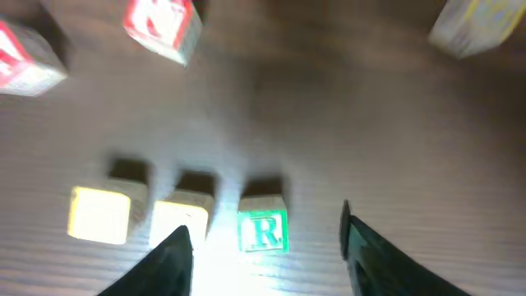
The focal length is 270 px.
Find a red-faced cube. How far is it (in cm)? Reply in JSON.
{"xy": [31, 69], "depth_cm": 15.2}
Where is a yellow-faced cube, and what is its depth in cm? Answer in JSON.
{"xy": [99, 212], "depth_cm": 15.5}
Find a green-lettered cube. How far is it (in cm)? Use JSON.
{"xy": [261, 210], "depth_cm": 15.9}
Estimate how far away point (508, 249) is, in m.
0.199
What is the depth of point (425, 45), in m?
0.184
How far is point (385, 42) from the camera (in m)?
0.183
